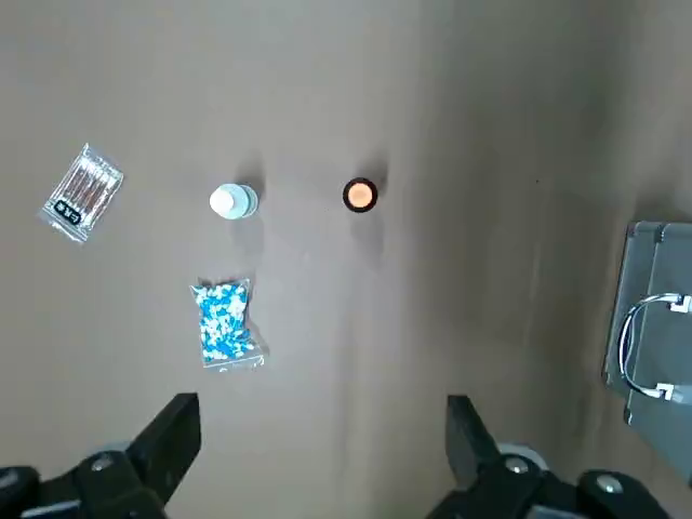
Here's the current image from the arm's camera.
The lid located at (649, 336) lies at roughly 19 inches from the camera.
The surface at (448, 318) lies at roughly 25 inches from the camera.
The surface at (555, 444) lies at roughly 26 inches from the camera.
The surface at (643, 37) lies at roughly 22 inches from the camera.
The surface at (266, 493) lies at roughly 27 inches from the camera.
